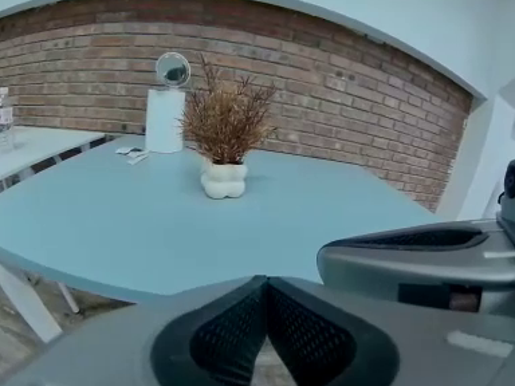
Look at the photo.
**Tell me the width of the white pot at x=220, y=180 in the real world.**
Around 9.2cm, I'd say.

